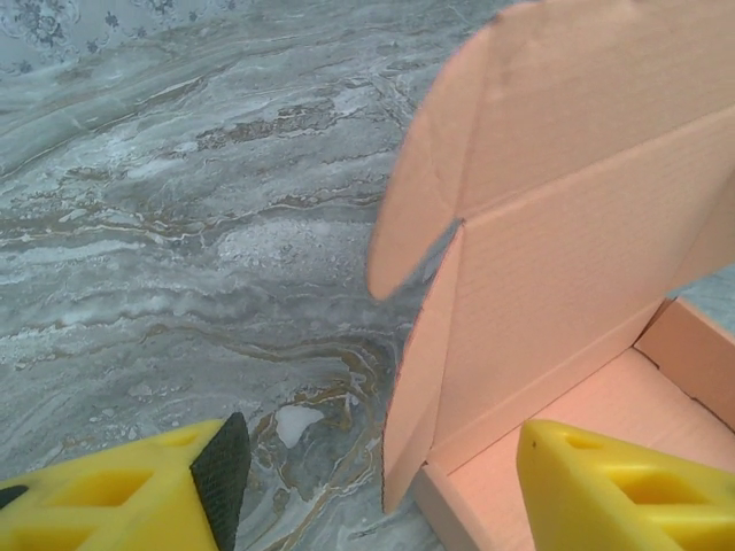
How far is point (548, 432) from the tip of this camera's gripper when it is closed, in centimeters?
3.3

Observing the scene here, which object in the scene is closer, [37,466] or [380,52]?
[37,466]

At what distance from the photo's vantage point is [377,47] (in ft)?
1.525

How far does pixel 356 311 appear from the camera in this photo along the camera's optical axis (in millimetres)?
249

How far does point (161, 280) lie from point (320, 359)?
10.6 cm

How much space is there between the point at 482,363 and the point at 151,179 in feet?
0.903

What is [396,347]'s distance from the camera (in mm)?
236

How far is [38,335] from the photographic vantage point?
0.229m

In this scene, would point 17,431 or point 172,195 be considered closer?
point 17,431

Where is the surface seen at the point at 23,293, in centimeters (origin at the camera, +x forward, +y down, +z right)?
(24.5, 0.9, -19.2)

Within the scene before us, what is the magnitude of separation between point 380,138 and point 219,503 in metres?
0.319

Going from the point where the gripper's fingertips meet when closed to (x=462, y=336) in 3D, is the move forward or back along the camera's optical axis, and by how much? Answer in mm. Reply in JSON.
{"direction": "forward", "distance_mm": 21}

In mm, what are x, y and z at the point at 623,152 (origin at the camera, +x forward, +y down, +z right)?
(101, -28, 57)

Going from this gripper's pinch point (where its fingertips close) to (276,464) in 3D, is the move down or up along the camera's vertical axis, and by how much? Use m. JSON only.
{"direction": "down", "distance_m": 0.047}

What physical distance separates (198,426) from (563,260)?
96 millimetres

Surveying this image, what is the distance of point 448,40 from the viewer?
487mm

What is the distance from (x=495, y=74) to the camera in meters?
0.066

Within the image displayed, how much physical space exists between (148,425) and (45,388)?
5.6 cm

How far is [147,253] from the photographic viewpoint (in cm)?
26.9

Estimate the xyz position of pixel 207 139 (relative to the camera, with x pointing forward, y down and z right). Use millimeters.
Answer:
(346, -106, -128)

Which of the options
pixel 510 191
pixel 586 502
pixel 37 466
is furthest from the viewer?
pixel 37 466

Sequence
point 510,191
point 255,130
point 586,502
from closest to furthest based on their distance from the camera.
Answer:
point 586,502
point 510,191
point 255,130

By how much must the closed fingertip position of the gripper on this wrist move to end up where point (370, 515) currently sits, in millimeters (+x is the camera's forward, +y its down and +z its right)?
(91, 63, -2)

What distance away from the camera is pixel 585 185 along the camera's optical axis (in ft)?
0.332

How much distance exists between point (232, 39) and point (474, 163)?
475mm

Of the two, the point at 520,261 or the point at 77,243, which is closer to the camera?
the point at 520,261

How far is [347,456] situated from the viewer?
19.8cm
